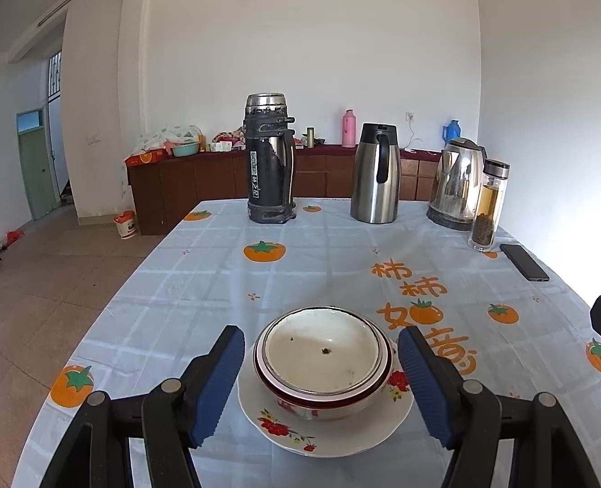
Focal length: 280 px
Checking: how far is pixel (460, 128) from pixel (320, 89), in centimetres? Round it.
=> About 145 cm
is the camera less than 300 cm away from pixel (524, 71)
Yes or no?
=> Yes
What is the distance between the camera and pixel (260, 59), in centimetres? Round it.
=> About 226 cm
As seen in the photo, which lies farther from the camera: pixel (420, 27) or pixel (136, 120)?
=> Pixel (136, 120)
